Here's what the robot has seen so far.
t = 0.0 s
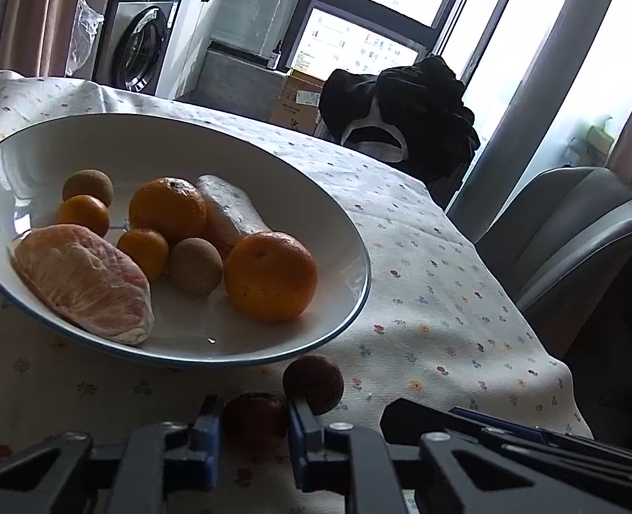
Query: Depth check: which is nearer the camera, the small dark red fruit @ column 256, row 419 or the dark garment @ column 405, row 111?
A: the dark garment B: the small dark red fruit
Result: B: the small dark red fruit
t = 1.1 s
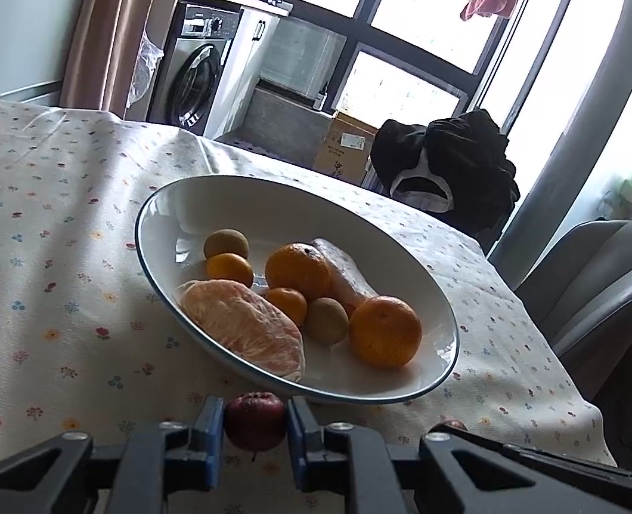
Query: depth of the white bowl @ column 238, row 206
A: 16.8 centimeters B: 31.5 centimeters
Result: B: 31.5 centimeters
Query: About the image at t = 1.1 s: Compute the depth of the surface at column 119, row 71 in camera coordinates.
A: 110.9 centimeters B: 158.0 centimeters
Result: A: 110.9 centimeters
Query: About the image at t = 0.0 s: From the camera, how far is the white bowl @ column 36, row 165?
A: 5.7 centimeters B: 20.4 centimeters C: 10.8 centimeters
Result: B: 20.4 centimeters
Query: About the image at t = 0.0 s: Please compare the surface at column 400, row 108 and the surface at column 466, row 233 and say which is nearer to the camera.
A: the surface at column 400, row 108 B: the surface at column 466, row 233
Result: A: the surface at column 400, row 108
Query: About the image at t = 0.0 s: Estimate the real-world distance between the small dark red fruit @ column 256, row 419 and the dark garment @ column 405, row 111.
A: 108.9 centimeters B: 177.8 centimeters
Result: A: 108.9 centimeters
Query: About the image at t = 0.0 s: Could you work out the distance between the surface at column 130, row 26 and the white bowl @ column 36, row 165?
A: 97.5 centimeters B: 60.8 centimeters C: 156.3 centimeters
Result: C: 156.3 centimeters
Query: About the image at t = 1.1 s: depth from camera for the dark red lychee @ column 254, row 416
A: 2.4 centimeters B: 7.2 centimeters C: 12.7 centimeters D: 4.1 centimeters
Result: C: 12.7 centimeters
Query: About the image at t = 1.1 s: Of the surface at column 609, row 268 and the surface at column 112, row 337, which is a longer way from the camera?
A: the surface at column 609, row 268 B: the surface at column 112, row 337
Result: A: the surface at column 609, row 268
